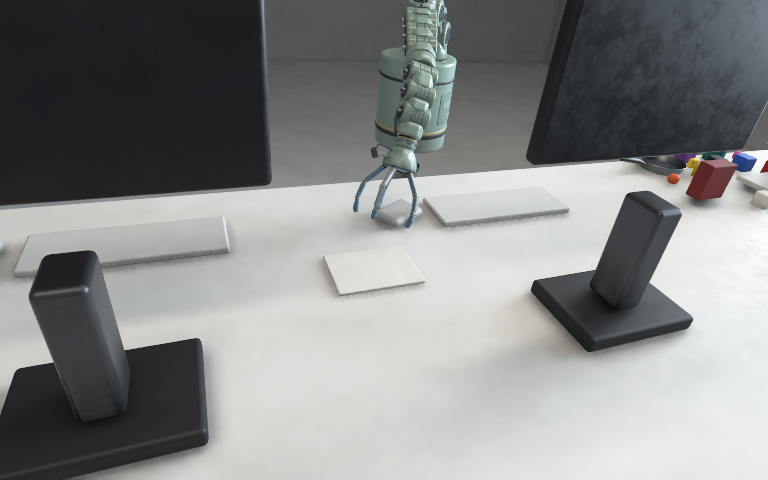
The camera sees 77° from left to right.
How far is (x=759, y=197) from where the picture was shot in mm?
1727

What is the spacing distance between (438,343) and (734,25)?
0.821 metres

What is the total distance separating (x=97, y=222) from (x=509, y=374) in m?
1.109

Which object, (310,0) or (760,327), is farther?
(310,0)

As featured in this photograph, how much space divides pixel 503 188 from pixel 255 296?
97.5cm

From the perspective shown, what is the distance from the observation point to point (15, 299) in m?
1.014

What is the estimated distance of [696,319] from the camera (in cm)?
116.1

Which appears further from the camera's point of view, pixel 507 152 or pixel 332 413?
pixel 507 152

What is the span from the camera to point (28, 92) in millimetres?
570

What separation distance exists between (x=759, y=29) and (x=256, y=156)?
963mm

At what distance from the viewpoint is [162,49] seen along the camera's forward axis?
59.4cm

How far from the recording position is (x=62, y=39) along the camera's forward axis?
0.554 metres

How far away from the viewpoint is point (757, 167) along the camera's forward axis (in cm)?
209.1

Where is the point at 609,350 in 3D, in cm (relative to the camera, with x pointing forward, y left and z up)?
(104.3, -48.8, -23.9)

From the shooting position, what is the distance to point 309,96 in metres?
4.958

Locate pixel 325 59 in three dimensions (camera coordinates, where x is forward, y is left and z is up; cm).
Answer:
(625.8, 76.0, 234.5)

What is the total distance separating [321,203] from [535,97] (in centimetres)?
492.9

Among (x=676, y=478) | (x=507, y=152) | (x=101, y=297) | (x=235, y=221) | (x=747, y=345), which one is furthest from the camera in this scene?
(x=507, y=152)

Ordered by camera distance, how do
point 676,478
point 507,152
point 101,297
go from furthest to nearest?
point 507,152
point 676,478
point 101,297

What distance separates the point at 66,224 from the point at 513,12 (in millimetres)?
6910

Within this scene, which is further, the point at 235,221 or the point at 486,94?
the point at 486,94

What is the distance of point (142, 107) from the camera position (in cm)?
62.1

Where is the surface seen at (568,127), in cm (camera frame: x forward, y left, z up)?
(88.2, -33.8, 20.6)
